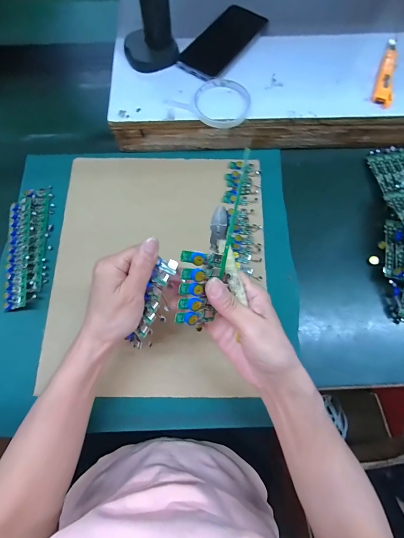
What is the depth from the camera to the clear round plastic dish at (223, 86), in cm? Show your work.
Opposite edges: (193, 101), (251, 101)
Real span parallel to the image plane: about 8.3 cm
Apparent span = 251 - 193 = 58 px
Focal length: about 280 px
Distance from the camera = focal length * real span / apparent span = 280 * 8.3 / 58 = 40.1 cm
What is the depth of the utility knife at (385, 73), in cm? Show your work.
Opposite edges: (394, 39), (380, 106)
Real span parallel to the image plane: about 10.3 cm
Apparent span = sqrt((394 - 380)^2 + (106 - 39)^2) = 68 px
Distance from the camera = focal length * real span / apparent span = 280 * 10.3 / 68 = 42.4 cm
